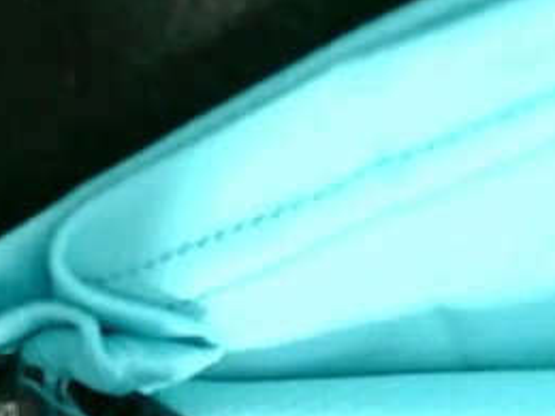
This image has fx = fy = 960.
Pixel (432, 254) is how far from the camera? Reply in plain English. It's about 12.6 centimeters away.
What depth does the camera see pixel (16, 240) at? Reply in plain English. It's roughly 11.9 centimeters from the lens.
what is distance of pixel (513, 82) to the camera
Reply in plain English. The depth is 11.3 centimeters.
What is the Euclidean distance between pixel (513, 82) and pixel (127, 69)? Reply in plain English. Around 4.4 centimeters.
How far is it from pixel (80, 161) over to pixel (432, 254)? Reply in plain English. 4.6 centimeters
